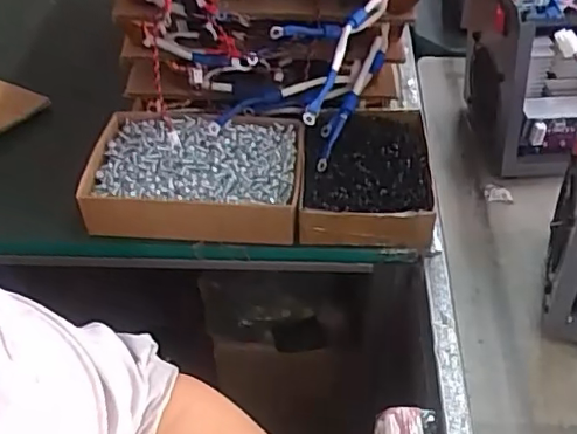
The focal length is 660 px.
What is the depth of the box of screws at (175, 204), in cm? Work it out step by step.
Edge pixels: (80, 179), (298, 193)
Real span ≈ 22.5 cm
Span in pixels = √((298 − 80)² + (193 − 179)²) = 218 px
Depth = focal length × real span / span in pixels = 660 × 22.5 / 218 = 68.1 cm
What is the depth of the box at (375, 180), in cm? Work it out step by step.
Edge pixels: (366, 110), (366, 247)
Real span ≈ 14.2 cm
Span in pixels = 247 − 110 = 137 px
Depth = focal length × real span / span in pixels = 660 × 14.2 / 137 = 68.4 cm
